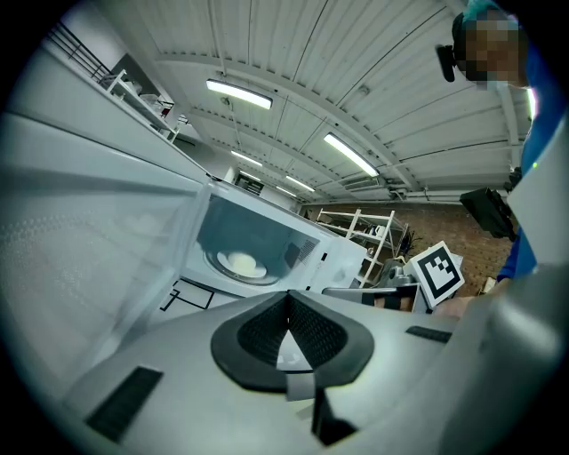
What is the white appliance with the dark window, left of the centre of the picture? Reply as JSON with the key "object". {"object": "microwave"}
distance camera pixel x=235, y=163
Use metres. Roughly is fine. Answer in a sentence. Pixel x=235, y=163 sits about 4.6 m away.
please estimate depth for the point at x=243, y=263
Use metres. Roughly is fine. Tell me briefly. About 0.4 m from the camera.
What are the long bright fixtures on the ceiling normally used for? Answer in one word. Lighting
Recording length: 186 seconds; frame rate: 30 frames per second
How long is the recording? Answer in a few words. 186 seconds
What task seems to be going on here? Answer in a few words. Using a gripper near a microwave
